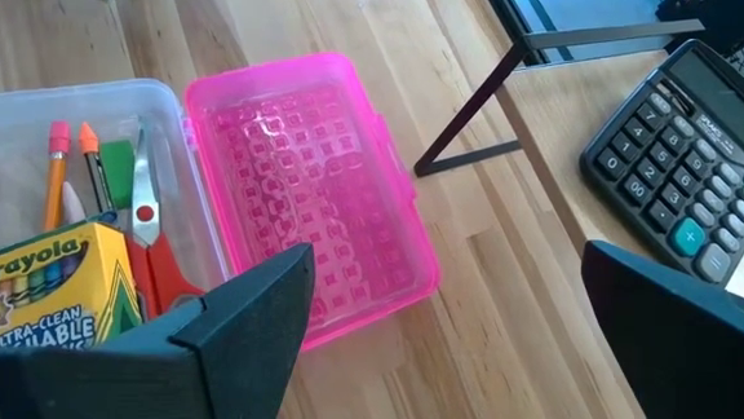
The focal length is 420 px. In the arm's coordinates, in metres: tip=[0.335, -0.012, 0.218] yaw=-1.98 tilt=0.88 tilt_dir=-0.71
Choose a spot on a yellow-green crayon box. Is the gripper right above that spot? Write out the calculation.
Yellow-green crayon box: at (66, 307)
Where the gripper would land: (321, 347)
Offset right in the picture ≈ -0.141 m
Offset up in the picture ≈ 0.009 m
Picture right, in the arm's axes = (cos(yaw), sin(yaw)) = (cos(-1.98), sin(-1.98)) = (-0.398, -0.917)
Picture up, in the arm's axes = (-sin(yaw), cos(yaw)) = (0.917, -0.398)
Move = offset right * picture right + offset up * picture up = -0.141 * (-0.398, -0.917) + 0.009 * (0.917, -0.398) = (0.064, 0.126) m
Target = tip + move = (0.335, -0.012) + (0.064, 0.126) = (0.399, 0.114) m
Length of the move = sqrt(0.064^2 + 0.126^2) = 0.141 m
Lined up (within 0.02 m)? 0.141 >= 0.02, so no
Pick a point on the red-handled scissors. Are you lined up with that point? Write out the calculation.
Red-handled scissors: at (164, 289)
Where the gripper would land: (321, 347)
Offset right in the picture ≈ -0.107 m
Offset up in the picture ≈ 0.031 m
Picture right, in the arm's axes = (cos(yaw), sin(yaw)) = (cos(-1.98), sin(-1.98)) = (-0.398, -0.917)
Picture up, in the arm's axes = (-sin(yaw), cos(yaw)) = (0.917, -0.398)
Move = offset right * picture right + offset up * picture up = -0.107 * (-0.398, -0.917) + 0.031 * (0.917, -0.398) = (0.071, 0.086) m
Target = tip + move = (0.335, -0.012) + (0.071, 0.086) = (0.406, 0.074) m
Length of the move = sqrt(0.071^2 + 0.086^2) = 0.112 m
Lined up (within 0.02 m)? 0.112 >= 0.02, so no
